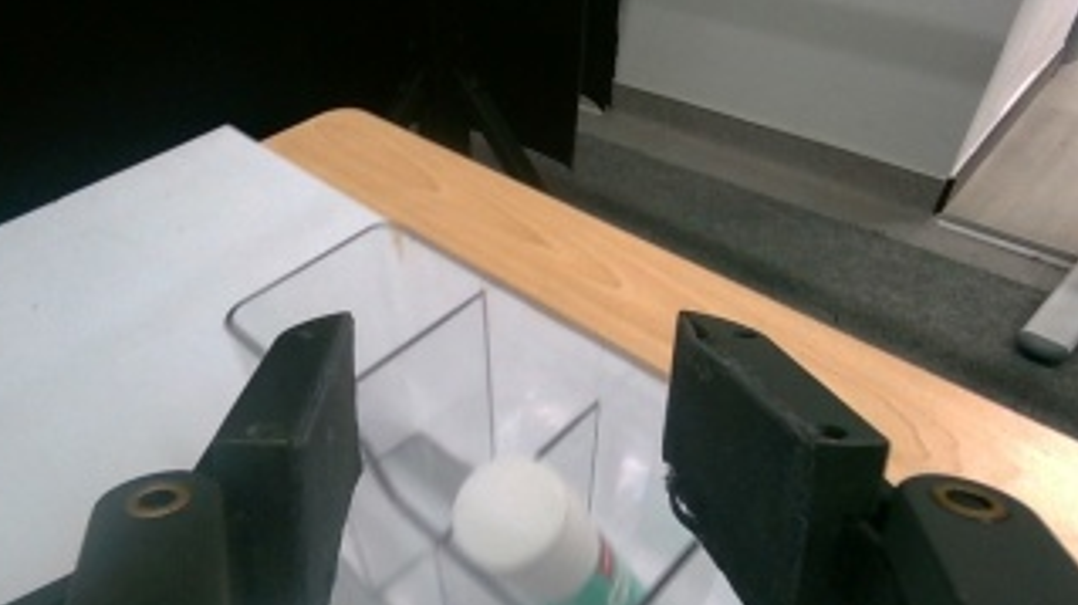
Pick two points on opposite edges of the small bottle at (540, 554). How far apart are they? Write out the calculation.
True size ≈ 2.3 cm
Edges: (509, 587), (587, 508)
Apparent size = √((587 - 509)² + (587 - 508)²) = 111 px
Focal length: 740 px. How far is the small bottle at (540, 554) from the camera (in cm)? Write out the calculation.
Depth = focal length × true size / apparent size = 740 × 2.3 / 111 = 15.3 cm
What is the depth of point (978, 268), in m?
1.331
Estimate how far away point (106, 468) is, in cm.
29.2
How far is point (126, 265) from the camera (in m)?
0.396
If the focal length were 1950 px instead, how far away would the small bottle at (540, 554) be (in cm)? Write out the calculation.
Depth = focal length × true size / apparent size = 1950 × 2.3 / 111 = 40.4 cm
